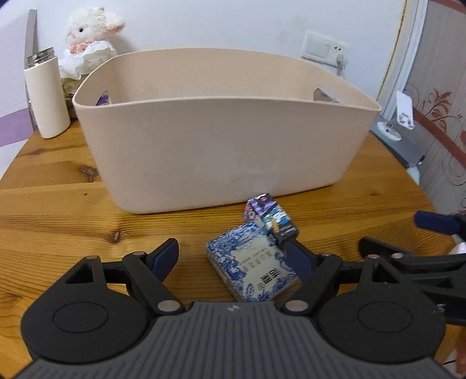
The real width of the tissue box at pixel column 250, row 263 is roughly 4.9 cm.
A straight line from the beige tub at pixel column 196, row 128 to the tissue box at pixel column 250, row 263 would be 10.1 cm long.
